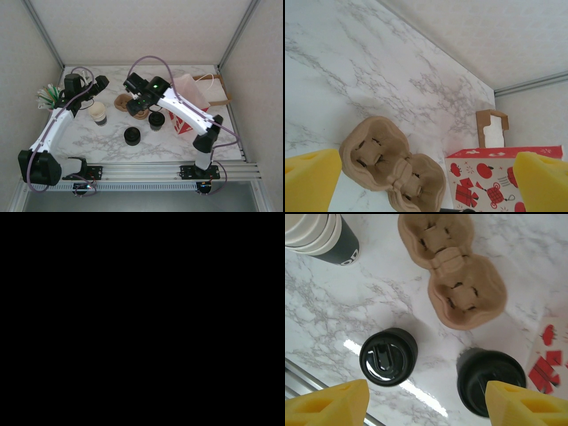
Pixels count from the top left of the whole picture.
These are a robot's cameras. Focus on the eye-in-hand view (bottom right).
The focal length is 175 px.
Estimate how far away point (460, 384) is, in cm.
22.2
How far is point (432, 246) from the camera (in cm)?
30.2
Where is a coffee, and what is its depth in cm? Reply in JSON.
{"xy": [485, 373], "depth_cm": 20.7}
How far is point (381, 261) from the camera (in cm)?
32.7
